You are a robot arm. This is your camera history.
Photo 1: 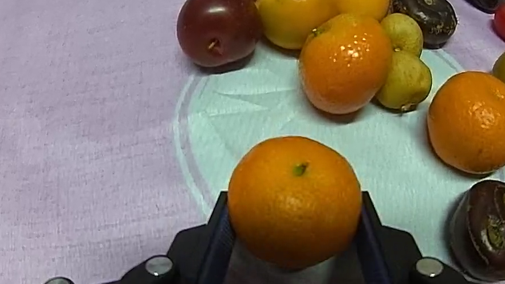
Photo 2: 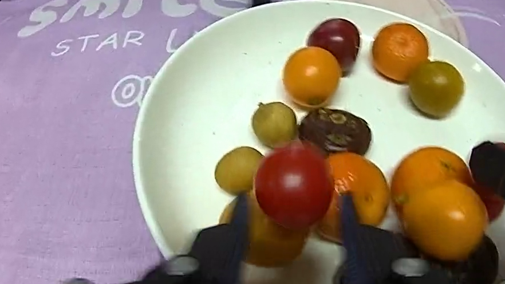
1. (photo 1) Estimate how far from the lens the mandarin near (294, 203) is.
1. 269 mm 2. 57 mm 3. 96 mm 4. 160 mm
3
